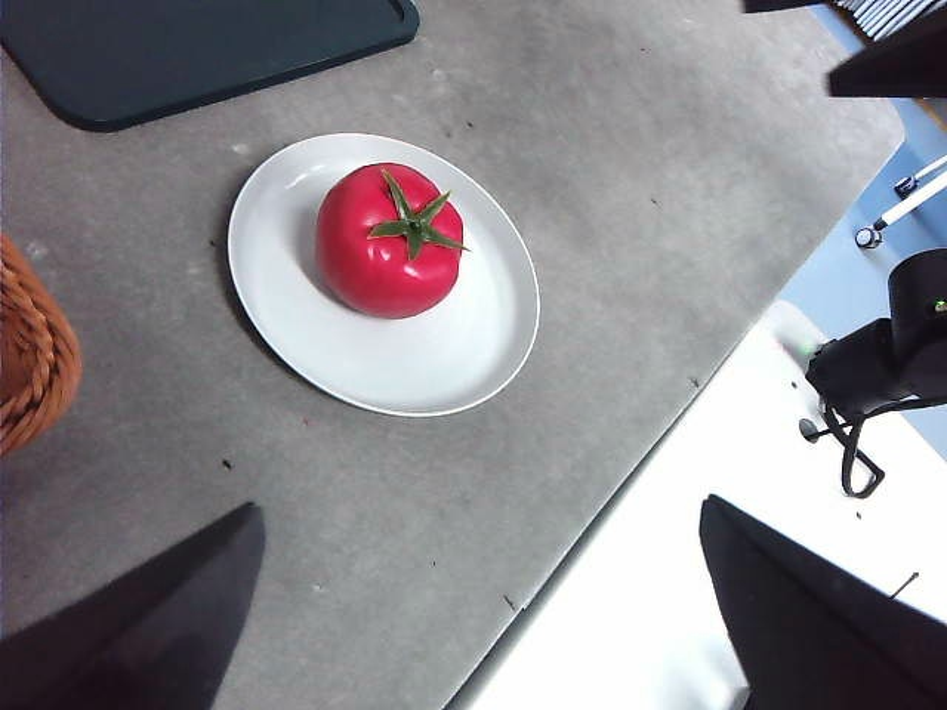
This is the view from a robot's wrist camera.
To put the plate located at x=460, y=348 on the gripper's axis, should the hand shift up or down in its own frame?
Down
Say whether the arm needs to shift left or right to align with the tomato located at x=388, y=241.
Left
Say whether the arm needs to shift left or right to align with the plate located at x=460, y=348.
Left
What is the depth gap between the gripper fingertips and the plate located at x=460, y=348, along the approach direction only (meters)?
0.278 m
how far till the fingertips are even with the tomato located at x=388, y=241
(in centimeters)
24.6 cm
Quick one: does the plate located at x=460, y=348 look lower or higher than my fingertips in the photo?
Higher
